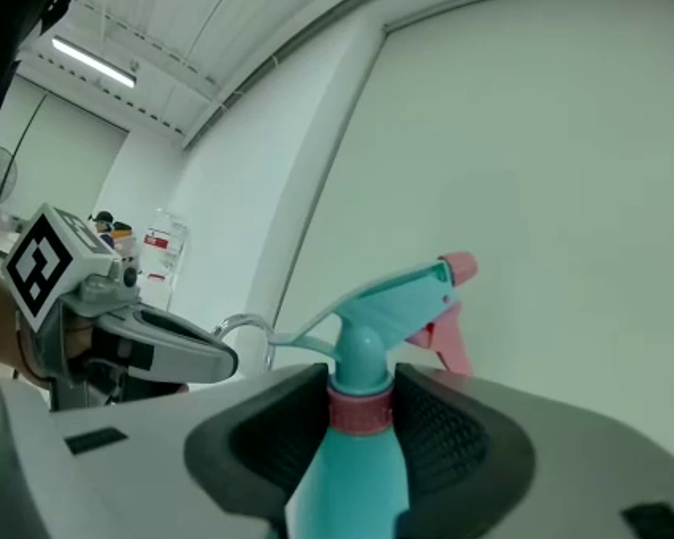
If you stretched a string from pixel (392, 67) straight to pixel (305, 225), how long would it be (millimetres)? 818
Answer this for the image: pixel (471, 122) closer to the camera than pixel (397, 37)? Yes
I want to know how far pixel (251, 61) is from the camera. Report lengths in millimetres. 1529
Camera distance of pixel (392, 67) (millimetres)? 832
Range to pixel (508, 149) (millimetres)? 457
